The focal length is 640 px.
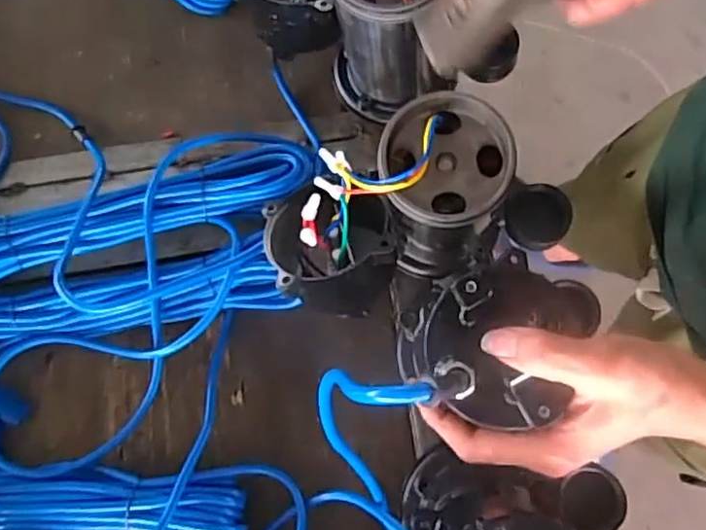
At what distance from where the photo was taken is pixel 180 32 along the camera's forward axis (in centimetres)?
66.7

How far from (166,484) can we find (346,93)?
37.5 centimetres

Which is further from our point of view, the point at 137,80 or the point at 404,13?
the point at 137,80

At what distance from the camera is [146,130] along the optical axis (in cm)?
64.2

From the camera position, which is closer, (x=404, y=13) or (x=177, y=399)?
(x=404, y=13)

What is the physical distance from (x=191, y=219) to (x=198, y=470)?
0.692 ft

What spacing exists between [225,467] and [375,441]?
12.7 cm

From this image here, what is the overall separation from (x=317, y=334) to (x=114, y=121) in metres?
0.298

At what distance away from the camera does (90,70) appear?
0.658 meters

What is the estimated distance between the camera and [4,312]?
56.9cm

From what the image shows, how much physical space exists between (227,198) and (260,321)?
115 mm

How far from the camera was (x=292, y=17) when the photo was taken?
20.48 inches

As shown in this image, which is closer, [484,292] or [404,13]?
[484,292]

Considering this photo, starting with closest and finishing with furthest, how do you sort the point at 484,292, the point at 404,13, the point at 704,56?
the point at 484,292 → the point at 404,13 → the point at 704,56

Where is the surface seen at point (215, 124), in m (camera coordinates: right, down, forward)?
(-0.136, -0.142, 0.635)

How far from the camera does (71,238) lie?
558 millimetres

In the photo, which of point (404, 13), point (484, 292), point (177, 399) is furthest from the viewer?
point (177, 399)

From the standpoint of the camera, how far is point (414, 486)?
530 mm

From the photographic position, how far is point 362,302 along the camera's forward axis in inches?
19.29

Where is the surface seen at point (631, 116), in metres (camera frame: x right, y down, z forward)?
(0.632, -0.341, 1.403)

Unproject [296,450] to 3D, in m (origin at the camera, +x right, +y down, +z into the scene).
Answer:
(-0.049, 0.161, 0.581)

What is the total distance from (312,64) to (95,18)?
0.794 feet

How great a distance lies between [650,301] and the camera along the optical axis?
52.4 centimetres
